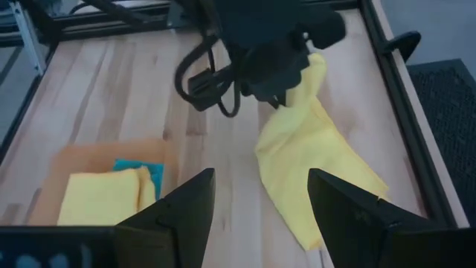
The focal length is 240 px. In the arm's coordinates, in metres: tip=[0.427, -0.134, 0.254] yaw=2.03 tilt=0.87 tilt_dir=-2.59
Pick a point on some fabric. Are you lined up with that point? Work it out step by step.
Fabric: at (123, 164)
Going straight down, the gripper lands at: (265, 238)
Gap right in the picture ≈ -0.227 m
Gap up in the picture ≈ 0.110 m
Picture right, in the arm's axes = (cos(yaw), sin(yaw)) = (cos(2.03), sin(2.03)) = (-0.443, 0.896)
Picture up, in the arm's axes = (-sin(yaw), cos(yaw)) = (-0.896, -0.443)
Move = gap right × picture right + gap up × picture up = -0.227 × (-0.443, 0.896) + 0.110 × (-0.896, -0.443) = (0.002, -0.252) m
Target = tip + move = (0.427, -0.134) + (0.002, -0.252) = (0.429, -0.386) m
Distance to move = √(0.002² + (-0.252)²) = 0.252 m
Lined up (within 0.02 m)? 0.252 ≥ 0.02, so no
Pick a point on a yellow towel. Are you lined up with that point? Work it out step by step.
Yellow towel: at (301, 144)
Going straight down, the gripper lands at: (265, 238)
Gap right in the picture ≈ 0.064 m
Gap up in the picture ≈ 0.141 m
Picture right, in the arm's axes = (cos(yaw), sin(yaw)) = (cos(2.03), sin(2.03)) = (-0.443, 0.896)
Picture up, in the arm's axes = (-sin(yaw), cos(yaw)) = (-0.896, -0.443)
Move = gap right × picture right + gap up × picture up = 0.064 × (-0.443, 0.896) + 0.141 × (-0.896, -0.443) = (-0.155, -0.005) m
Target = tip + move = (0.427, -0.134) + (-0.155, -0.005) = (0.272, -0.139) m
Distance to move = √((-0.155)² + (-0.005)²) = 0.155 m
Lined up (within 0.02 m)? 0.155 ≥ 0.02, so no
